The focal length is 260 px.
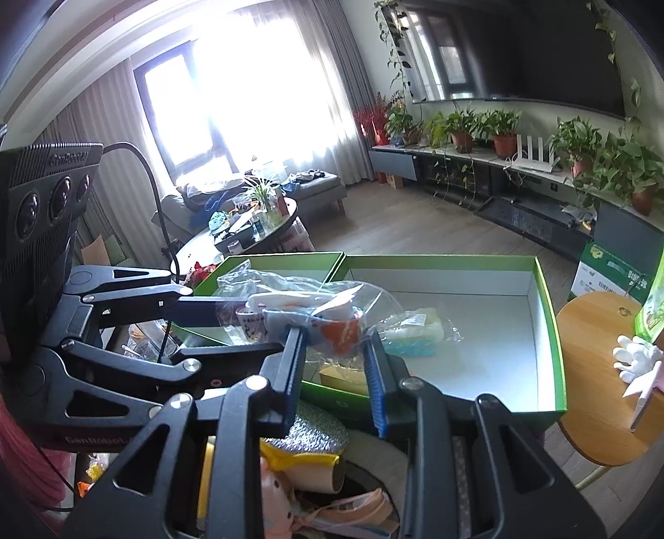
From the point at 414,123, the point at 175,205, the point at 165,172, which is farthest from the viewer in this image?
the point at 165,172

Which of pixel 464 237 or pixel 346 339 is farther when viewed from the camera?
pixel 464 237

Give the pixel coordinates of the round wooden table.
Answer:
(594, 332)

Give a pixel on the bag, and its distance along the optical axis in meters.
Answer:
(309,311), 0.122 meters

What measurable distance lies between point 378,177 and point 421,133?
83.9 cm

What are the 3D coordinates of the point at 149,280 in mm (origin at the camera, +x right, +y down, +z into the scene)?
(-119, 6, 132)

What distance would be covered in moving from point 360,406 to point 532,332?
9.11 inches

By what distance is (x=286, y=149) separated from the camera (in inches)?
94.19

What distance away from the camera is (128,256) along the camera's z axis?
2.085m

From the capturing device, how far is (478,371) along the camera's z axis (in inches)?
9.27

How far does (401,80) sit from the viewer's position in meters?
1.649

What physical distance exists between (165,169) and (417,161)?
92.70 inches

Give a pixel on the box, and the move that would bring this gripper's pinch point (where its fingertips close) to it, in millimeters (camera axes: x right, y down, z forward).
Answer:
(544, 290), offset (237, -13, 86)

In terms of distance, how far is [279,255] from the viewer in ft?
1.476

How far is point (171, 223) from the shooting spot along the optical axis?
61.63 inches

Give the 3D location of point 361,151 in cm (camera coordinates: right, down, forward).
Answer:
(29.1, -126.4, 247.9)

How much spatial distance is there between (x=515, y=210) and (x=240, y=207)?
4.991ft

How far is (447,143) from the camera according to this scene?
150.0cm

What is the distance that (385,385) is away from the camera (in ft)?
0.250

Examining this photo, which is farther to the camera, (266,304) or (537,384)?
(537,384)
